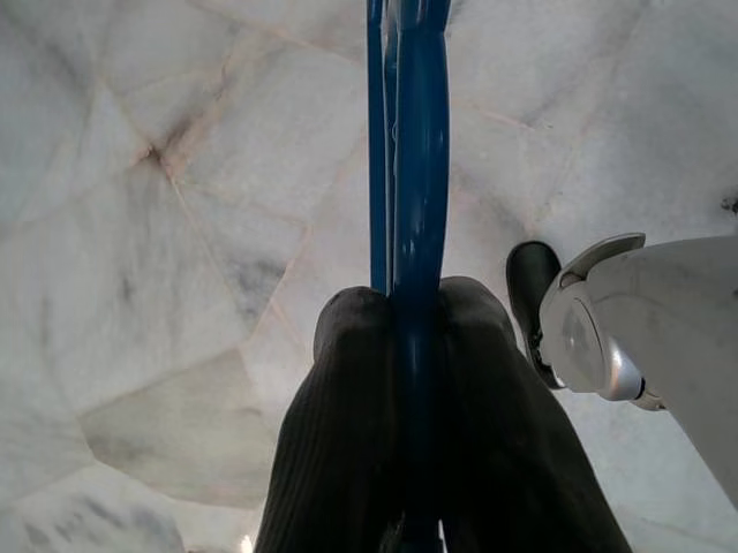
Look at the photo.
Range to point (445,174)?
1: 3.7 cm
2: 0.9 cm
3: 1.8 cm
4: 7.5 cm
4
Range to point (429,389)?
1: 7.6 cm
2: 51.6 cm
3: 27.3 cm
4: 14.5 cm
1
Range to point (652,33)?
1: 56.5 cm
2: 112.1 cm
1
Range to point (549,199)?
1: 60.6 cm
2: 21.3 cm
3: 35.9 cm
1
